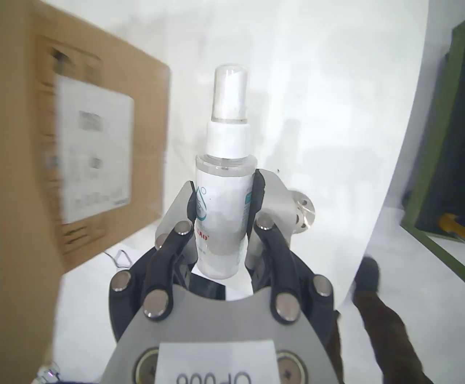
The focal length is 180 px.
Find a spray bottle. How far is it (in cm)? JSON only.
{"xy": [225, 171], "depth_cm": 9.5}
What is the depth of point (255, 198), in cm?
10.7
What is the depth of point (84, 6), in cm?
27.4
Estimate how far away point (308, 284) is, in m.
0.07
